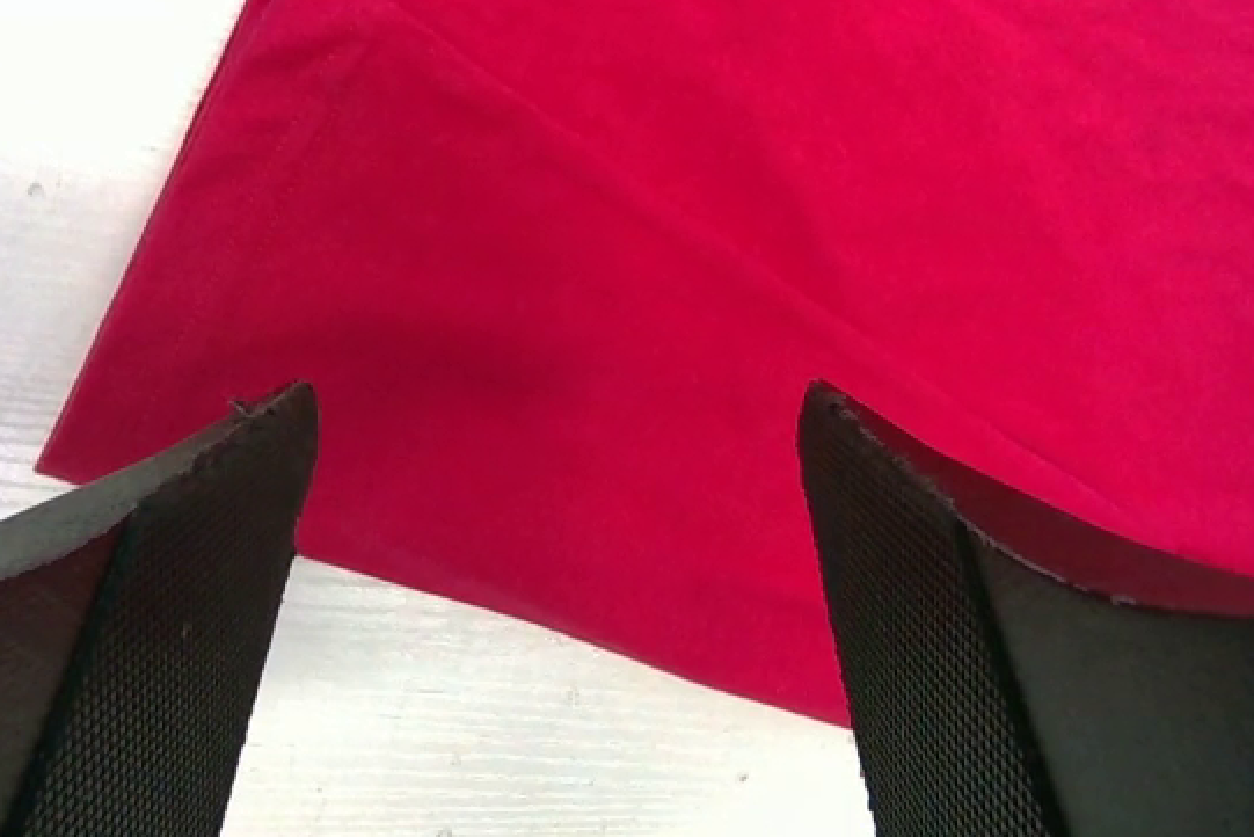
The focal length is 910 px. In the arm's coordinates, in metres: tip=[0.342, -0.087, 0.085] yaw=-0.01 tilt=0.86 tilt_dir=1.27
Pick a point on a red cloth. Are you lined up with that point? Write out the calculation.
Red cloth: at (677, 75)
Spot straight below the gripper: (463, 389)
Error right in the image ≈ 0.054 m
Error up in the image ≈ 0.079 m
Image right, in the arm's axes = (cos(yaw), sin(yaw)) = (cos(-0.01), sin(-0.01)) = (1.000, -0.010)
Image up, in the arm's axes = (-sin(yaw), cos(yaw)) = (0.010, 1.000)
Move = error right × image right + error up × image up = 0.054 × (1.000, -0.010) + 0.079 × (0.010, 1.000) = (0.055, 0.078) m
Goal = tip + move = (0.342, -0.087) + (0.055, 0.078) = (0.397, -0.009) m
Distance to move = √(0.055² + 0.078²) = 0.095 m
Lined up (within 0.02 m)? 0.095 ≥ 0.02, so no
